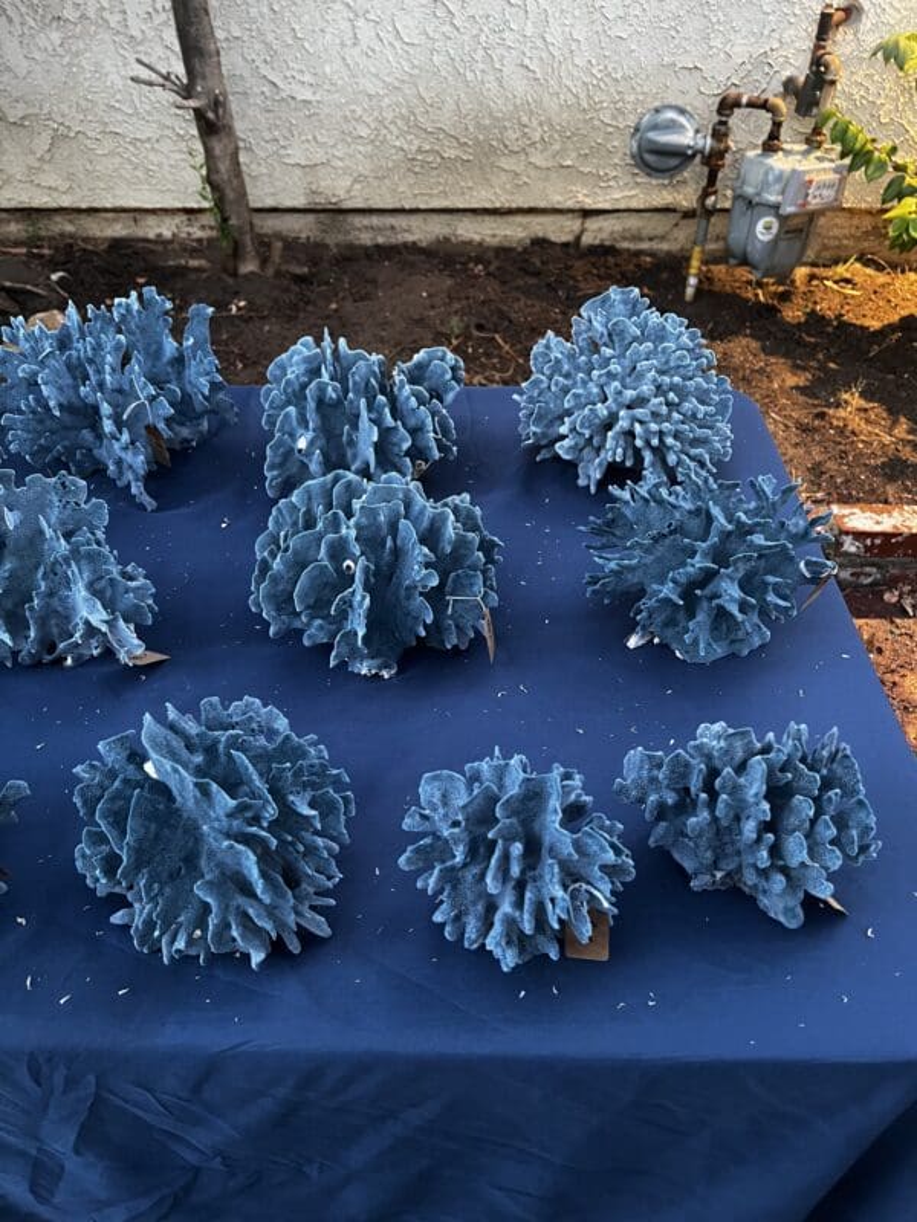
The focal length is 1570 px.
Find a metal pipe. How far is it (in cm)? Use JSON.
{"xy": [720, 162], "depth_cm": 317.6}
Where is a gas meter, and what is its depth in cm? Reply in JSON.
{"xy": [781, 206], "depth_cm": 310.9}
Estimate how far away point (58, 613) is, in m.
2.019
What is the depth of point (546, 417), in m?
2.273
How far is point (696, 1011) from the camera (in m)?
1.756
